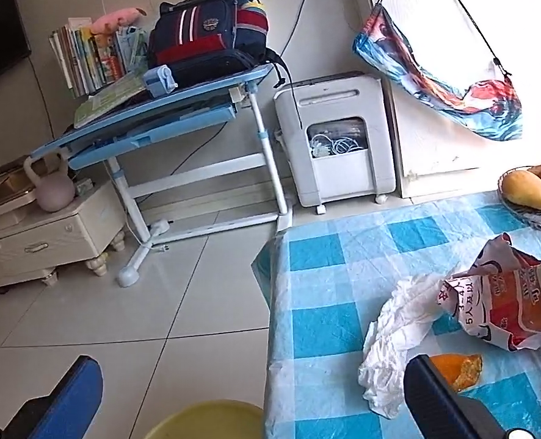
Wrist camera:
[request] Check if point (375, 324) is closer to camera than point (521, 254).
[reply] no
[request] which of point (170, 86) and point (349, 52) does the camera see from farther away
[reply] point (349, 52)
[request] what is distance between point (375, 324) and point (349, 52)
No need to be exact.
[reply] 131cm
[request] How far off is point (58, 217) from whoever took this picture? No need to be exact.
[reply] 129cm
